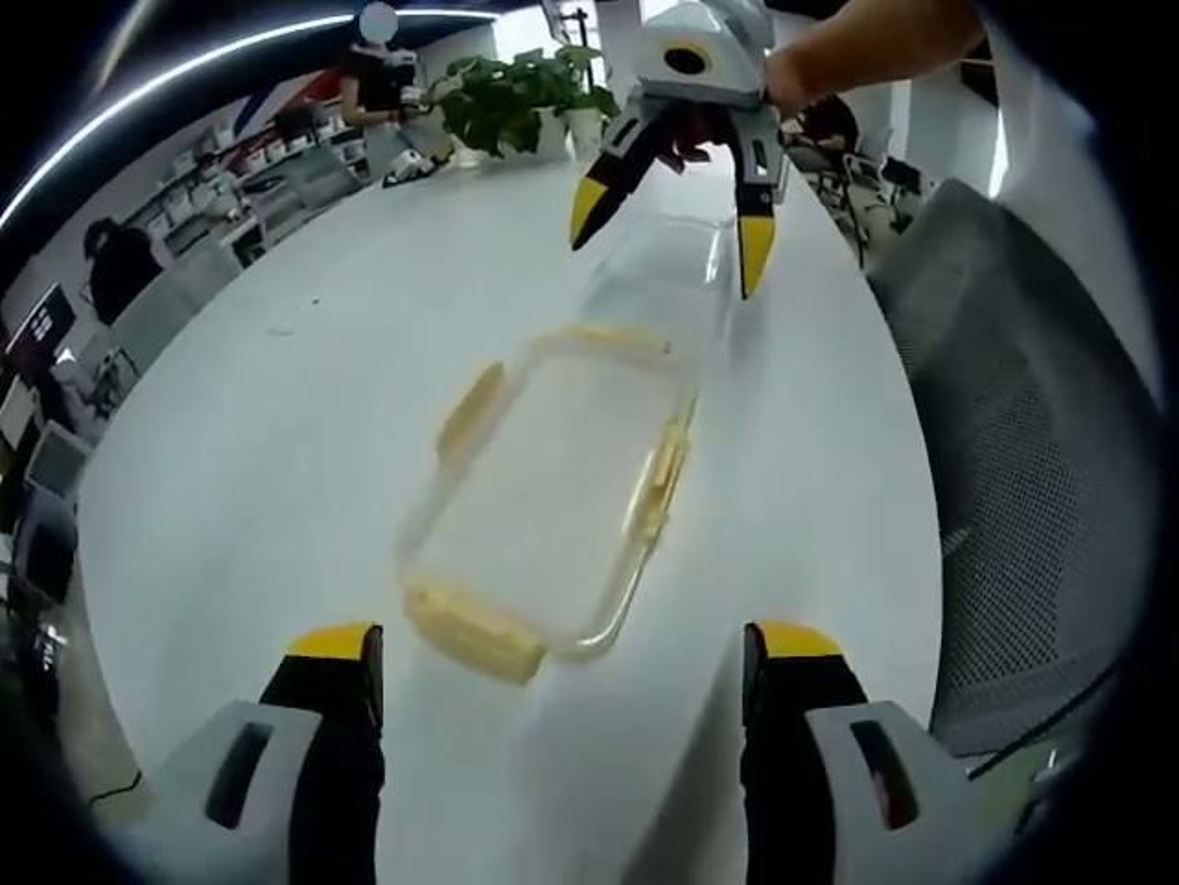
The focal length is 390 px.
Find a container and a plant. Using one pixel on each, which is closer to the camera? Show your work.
Container: at (529, 535), depth ≈ 17.4 cm
Plant: at (481, 118), depth ≈ 54.5 cm
Compare the depths: 17.4 < 54.5
Closer: container
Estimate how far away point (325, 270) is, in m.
0.436
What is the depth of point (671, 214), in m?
0.396
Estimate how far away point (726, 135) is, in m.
0.182
